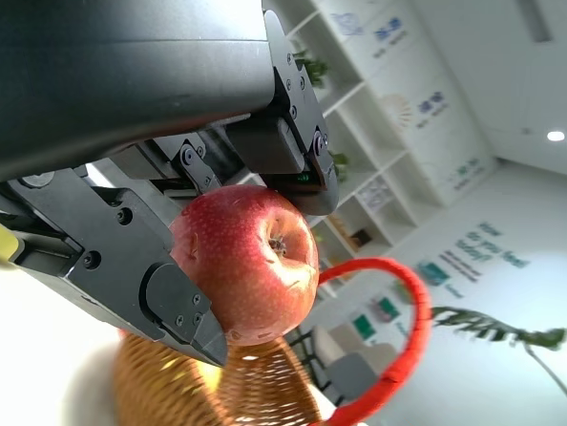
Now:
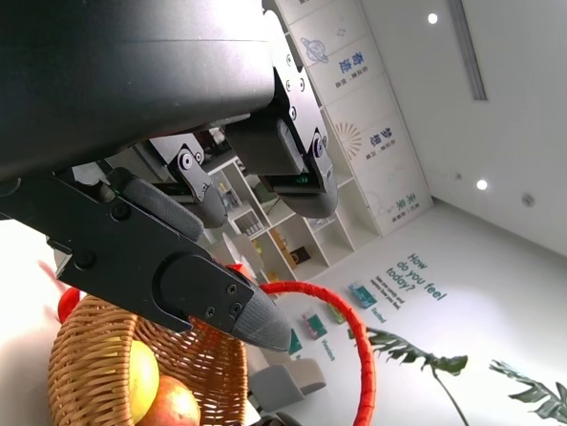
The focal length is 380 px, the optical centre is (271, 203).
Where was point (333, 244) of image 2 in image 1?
[394, 222]
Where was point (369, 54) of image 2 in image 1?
[407, 17]
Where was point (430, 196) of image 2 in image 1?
[495, 157]
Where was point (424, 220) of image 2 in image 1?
[491, 184]
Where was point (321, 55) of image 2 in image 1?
[355, 28]
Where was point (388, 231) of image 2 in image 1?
[452, 201]
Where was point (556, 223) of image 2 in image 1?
out of view
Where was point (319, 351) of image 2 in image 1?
[394, 334]
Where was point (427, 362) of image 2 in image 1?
[519, 338]
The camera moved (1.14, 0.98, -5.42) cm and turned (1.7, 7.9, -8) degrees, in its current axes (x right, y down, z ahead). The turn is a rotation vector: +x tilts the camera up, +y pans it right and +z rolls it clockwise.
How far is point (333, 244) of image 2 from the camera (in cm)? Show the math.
Match in image 1: (394, 222)
Lens distortion: small
Without the rotation = (394, 222) rotated by (-1.7, -7.9, 8) degrees = (334, 245)
Disparity in x = 334 − 333 = 1 px, too small to triangulate
Estimated depth ≈ 427.0 cm
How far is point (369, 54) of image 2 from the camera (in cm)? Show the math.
Match in image 1: (407, 17)
Lens distortion: small
Without the rotation = (407, 17) rotated by (-1.7, -7.9, 8) degrees = (371, 54)
Disparity in x = 371 − 369 = 2 px, too small to triangulate
Estimated depth ≈ 357.6 cm
